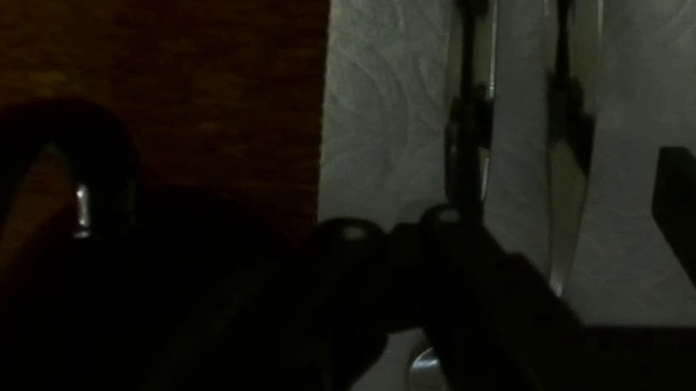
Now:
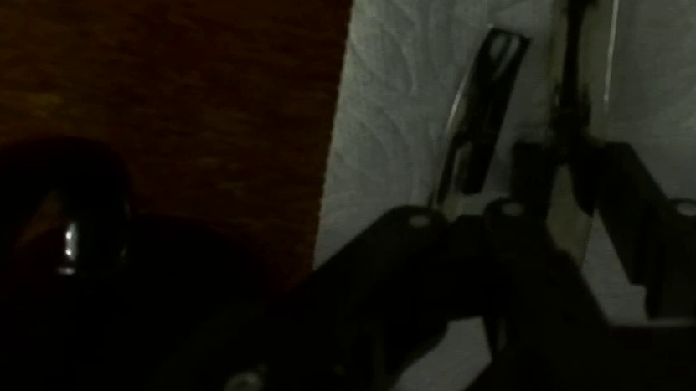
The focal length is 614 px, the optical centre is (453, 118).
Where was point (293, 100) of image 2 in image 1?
[285, 58]
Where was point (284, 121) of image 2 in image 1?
[278, 81]
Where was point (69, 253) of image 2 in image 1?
[83, 216]
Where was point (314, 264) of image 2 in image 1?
[324, 225]
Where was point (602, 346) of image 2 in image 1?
on the gripper
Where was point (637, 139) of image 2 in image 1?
[625, 63]
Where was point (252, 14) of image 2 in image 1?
out of view
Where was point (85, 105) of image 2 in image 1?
[88, 80]
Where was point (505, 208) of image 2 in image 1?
on the gripper
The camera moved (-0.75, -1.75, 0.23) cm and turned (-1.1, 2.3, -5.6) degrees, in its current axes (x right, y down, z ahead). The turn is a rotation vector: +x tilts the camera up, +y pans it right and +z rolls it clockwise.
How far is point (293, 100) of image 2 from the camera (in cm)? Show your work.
Match in image 1: (285, 58)
Lens distortion: small
Without the rotation = (285, 58) rotated by (1.1, -2.3, 5.6) degrees = (265, 28)
Disparity in y = 28 - 100 = -72 px
Pixels from centre = 28 - 118 = -90 px
Depth = (focal length × move down - pixels from centre × move ahead) / disparity = (614 × (-1.75) - (-90) × 0.23) / (-72) = (-1074.5 - (-20.7)) / (-72) = -1053.8 / (-72) = 14.6 cm
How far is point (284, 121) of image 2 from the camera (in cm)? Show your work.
Match in image 1: (278, 81)
Lens distortion: small
Without the rotation = (278, 81) rotated by (1.1, -2.3, 5.6) degrees = (256, 50)
Disparity in y = 50 - 121 = -71 px
Pixels from centre = 50 - 118 = -68 px
Depth = (focal length × move down - pixels from centre × move ahead) / disparity = (614 × (-1.75) - (-68) × 0.23) / (-71) = (-1074.5 - (-15.64)) / (-71) = -1058.86 / (-71) = 14.9 cm
